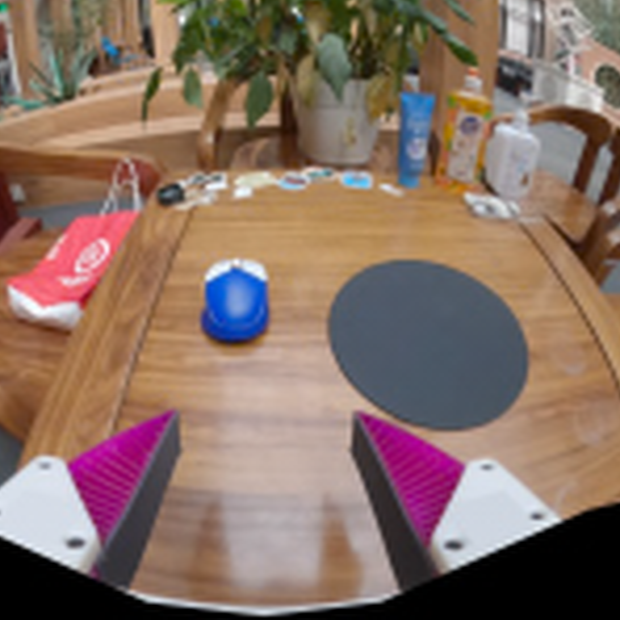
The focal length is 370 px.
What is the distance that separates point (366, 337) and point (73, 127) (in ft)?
7.47

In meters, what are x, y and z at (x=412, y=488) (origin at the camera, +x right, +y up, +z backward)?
(0.034, -0.056, -0.103)

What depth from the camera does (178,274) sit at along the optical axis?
0.39 m

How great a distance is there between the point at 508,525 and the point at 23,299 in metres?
0.67

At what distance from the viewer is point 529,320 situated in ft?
1.19

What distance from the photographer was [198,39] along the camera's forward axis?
30.42 inches

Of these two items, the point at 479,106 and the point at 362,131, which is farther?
the point at 362,131

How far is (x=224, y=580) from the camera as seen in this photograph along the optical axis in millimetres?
182

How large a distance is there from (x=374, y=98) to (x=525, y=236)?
560 millimetres

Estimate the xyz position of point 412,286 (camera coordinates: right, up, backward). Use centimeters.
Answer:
(11.3, 2.4, -39.0)

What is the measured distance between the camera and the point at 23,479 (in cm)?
7.5

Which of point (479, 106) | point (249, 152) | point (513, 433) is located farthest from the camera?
point (249, 152)

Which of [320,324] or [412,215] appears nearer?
[320,324]

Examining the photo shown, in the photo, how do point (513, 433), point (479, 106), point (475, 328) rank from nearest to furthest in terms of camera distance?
1. point (513, 433)
2. point (475, 328)
3. point (479, 106)

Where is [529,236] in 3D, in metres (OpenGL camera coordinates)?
(0.352, 0.107, -0.494)

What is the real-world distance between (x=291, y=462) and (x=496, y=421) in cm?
17.7

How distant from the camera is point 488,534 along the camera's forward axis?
7.1cm

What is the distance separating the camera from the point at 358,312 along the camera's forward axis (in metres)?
0.36

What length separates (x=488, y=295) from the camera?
0.39m

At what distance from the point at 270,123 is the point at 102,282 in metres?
1.23

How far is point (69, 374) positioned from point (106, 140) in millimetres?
1559

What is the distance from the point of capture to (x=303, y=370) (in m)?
0.31

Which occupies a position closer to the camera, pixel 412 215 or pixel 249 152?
pixel 412 215
